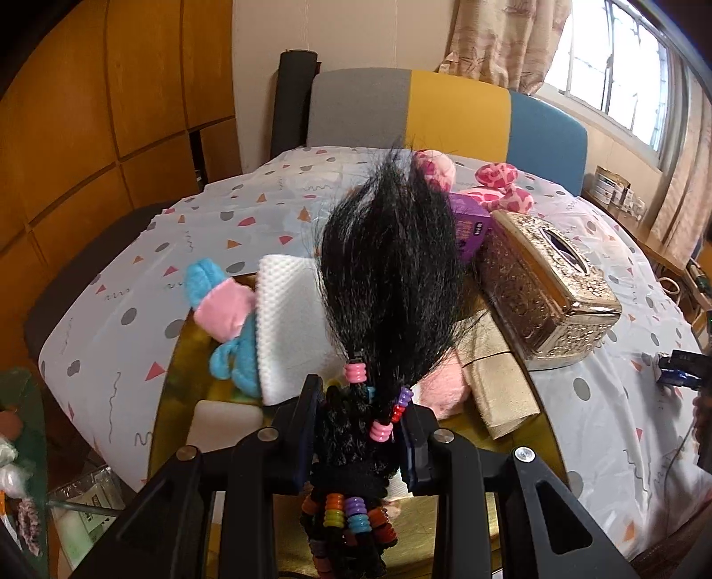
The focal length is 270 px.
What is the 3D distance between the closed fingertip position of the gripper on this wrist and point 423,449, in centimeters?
6.1

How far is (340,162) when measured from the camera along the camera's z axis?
663mm

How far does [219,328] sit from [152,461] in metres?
0.124

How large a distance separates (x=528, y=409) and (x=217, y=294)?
271 mm

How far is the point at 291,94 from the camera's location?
0.859 metres

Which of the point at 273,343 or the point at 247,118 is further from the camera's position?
the point at 247,118

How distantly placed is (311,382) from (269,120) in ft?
4.832

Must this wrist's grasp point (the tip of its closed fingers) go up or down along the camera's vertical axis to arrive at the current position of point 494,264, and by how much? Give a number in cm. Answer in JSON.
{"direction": "up", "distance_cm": 8.8}

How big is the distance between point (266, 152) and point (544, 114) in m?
1.341

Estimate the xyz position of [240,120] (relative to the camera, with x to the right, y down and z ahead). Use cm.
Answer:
(-60.5, -101.5, 110.8)

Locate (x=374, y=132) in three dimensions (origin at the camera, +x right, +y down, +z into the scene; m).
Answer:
(0.075, -0.652, 0.844)

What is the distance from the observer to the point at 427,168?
0.343 m

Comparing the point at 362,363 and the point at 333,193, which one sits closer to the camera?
the point at 362,363

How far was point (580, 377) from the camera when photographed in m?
0.237

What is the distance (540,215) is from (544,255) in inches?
18.43

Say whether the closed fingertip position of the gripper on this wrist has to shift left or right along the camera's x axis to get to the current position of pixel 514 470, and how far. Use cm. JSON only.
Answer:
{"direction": "right", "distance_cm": 4.6}

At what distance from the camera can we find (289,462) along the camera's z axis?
0.069 m

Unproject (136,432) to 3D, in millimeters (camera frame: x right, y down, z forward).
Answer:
(-211, 118, 182)

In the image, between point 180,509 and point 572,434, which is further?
point 572,434

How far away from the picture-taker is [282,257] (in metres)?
0.174

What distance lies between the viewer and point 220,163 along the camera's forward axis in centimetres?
108.2

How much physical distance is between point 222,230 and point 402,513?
48.5cm

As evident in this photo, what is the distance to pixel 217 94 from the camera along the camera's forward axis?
874mm

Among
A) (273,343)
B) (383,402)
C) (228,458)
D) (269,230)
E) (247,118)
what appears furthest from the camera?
(247,118)

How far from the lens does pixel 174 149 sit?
778 millimetres

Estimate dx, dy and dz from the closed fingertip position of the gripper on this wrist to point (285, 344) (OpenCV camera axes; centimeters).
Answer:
(-4.5, -1.3, 4.5)

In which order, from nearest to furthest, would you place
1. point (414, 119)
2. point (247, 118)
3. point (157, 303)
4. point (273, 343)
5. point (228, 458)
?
point (228, 458) → point (273, 343) → point (157, 303) → point (414, 119) → point (247, 118)
